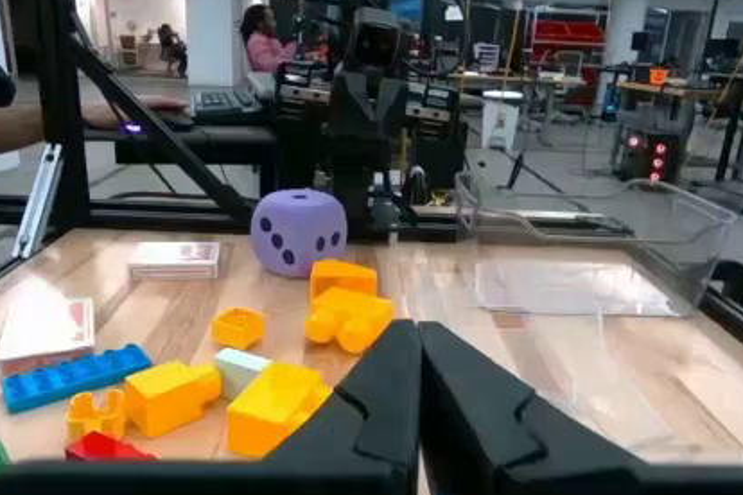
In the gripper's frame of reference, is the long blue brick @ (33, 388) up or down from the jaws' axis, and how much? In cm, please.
17.6cm down
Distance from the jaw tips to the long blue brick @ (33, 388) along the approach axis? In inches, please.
9.6in
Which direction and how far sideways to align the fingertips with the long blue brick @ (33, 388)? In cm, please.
23.7cm to the left
